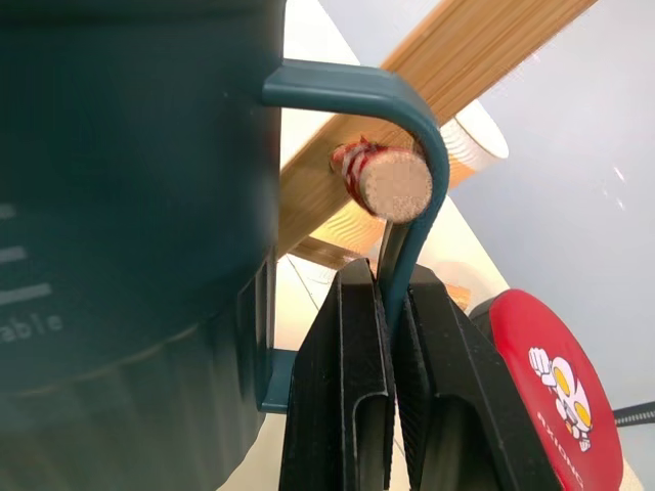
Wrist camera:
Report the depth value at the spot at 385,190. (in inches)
Approximately 2.4 in
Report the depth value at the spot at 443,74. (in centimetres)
Approximately 9.6 cm
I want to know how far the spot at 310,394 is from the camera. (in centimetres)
Approximately 6.1 cm
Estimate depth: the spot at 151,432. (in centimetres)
Approximately 8.3 cm
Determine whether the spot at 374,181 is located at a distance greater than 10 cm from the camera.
No
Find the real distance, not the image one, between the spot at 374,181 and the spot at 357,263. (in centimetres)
Approximately 3.2 cm
